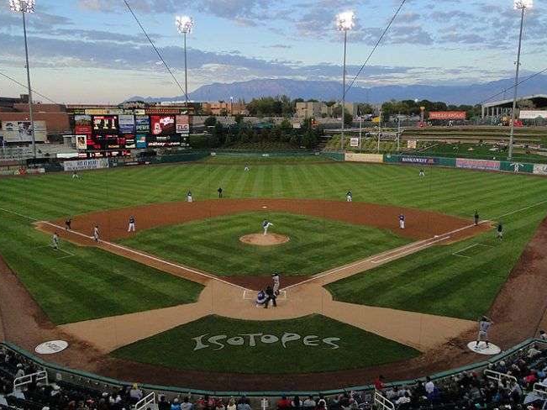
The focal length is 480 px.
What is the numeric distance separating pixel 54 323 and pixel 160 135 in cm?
5229

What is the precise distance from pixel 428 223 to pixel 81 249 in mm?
24698

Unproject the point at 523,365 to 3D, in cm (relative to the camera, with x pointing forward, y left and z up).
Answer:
(1458, -750, -480)

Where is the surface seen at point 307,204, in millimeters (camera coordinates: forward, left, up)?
(44165, -3069, 37)

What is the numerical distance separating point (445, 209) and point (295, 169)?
33552 mm

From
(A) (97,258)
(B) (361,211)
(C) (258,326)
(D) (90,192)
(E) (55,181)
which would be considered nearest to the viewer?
(C) (258,326)

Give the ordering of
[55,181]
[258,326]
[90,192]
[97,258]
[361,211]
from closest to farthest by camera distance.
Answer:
[258,326], [97,258], [361,211], [90,192], [55,181]

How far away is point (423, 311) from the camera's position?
2055 cm

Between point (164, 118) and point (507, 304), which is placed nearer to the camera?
point (507, 304)

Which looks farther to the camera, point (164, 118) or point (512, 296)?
point (164, 118)

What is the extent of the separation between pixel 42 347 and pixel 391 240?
21.6 metres

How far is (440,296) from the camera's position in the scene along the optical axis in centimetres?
2206

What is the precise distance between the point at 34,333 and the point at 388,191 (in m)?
39.8

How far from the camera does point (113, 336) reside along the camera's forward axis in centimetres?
1826

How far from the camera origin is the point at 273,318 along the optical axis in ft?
64.9

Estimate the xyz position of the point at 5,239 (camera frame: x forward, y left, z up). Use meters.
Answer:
(32.82, 18.48, -2.35)

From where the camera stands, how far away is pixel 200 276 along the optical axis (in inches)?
967

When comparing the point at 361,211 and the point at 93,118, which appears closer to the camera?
the point at 361,211

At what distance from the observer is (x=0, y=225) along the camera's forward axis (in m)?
36.8

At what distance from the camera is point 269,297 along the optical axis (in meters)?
20.9

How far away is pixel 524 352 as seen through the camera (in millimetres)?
16299

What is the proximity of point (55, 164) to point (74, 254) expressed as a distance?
47.1m

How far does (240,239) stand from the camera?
103 ft
